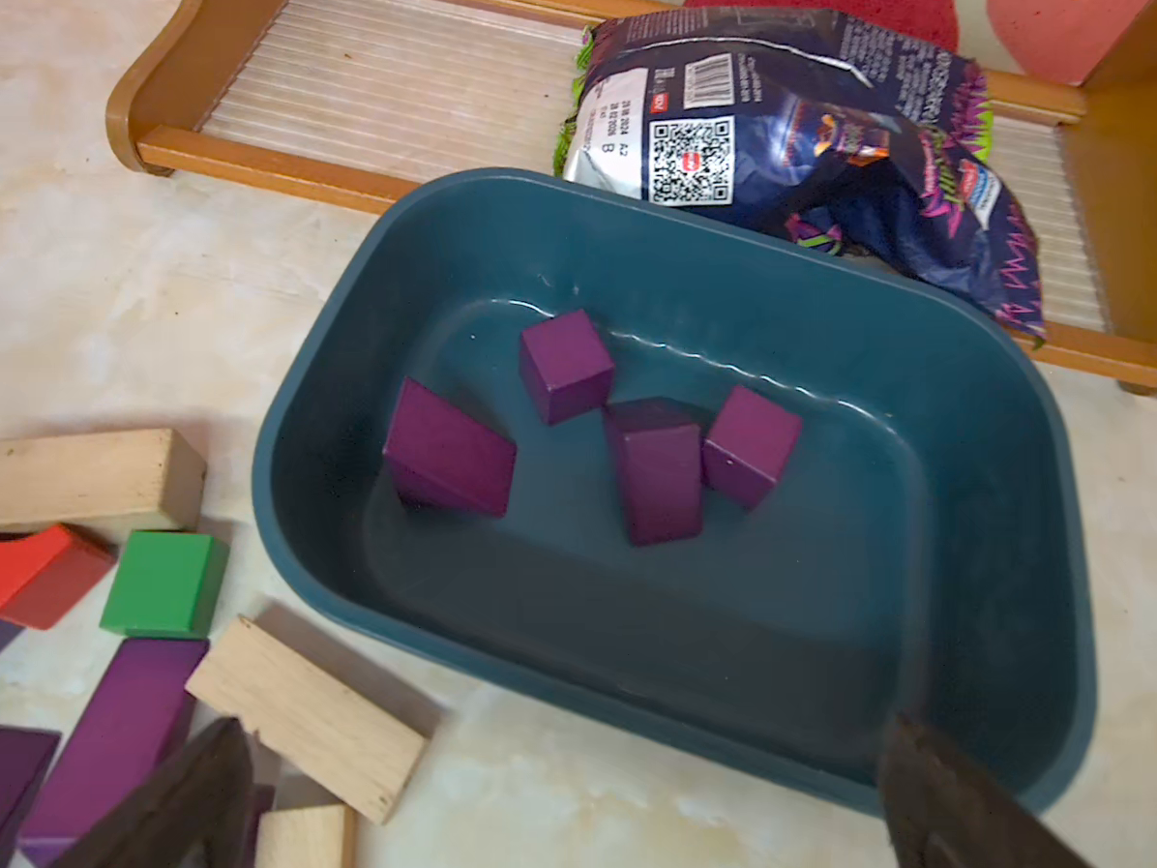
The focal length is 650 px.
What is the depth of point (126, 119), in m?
0.290
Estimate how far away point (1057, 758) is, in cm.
16.6
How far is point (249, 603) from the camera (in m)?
0.232
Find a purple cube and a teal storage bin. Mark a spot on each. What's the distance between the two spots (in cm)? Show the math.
Purple cube: at (448, 456), depth ≈ 23.8 cm
Teal storage bin: at (893, 592), depth ≈ 24.8 cm
Gap in the image plane ≈ 17.5 cm
Depth gap = 24.8 − 23.8 = 1.0 cm
Total distance = √(gap in the image plane² + depth gap²) = √(17.5² + 1.0²) = 17.5 cm
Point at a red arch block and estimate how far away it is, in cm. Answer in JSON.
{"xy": [28, 577], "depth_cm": 20.5}
